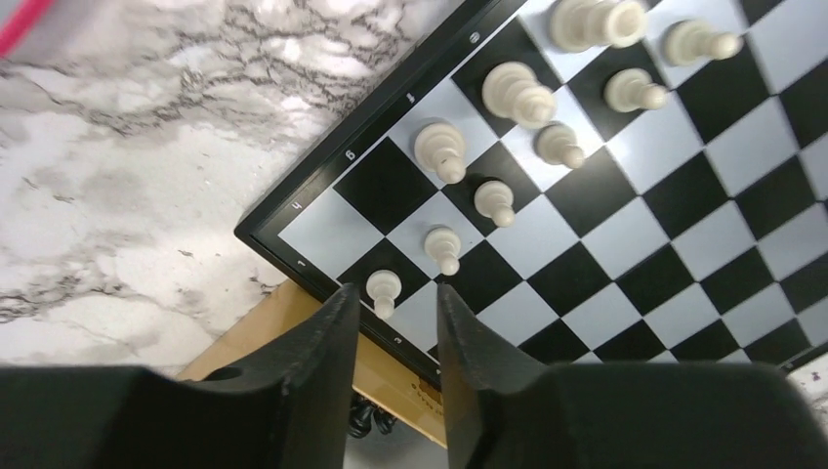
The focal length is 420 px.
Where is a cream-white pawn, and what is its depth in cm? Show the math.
Location: (634, 93)
Opposite edges: (604, 90), (666, 90)
Size in the image = 666 - 604 = 62 px
True size: about 2.3 cm
Depth = focal length * true size / size in the image = 420 * 2.3 / 62 = 15.6 cm
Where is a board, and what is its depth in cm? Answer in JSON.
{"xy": [656, 263], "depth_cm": 20.5}
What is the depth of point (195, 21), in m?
0.16
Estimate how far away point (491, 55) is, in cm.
15.5
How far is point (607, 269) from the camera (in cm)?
20.4
